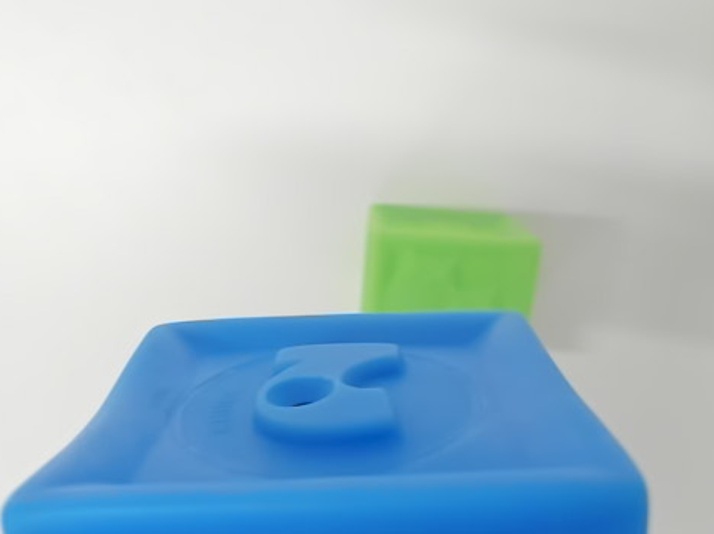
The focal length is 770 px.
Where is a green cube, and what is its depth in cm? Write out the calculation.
Location: (430, 258)
Endpoints: (367, 257), (536, 266)
Size in pixels = sqrt((536 - 367)^2 + (266 - 257)^2) = 169 px
Real size ≈ 5.5 cm
Distance from the camera = focal length * real size / size in pixels = 770 * 5.5 / 169 = 25.1 cm
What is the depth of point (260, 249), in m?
0.299
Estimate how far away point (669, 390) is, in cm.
31.6
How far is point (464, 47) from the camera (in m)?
0.279
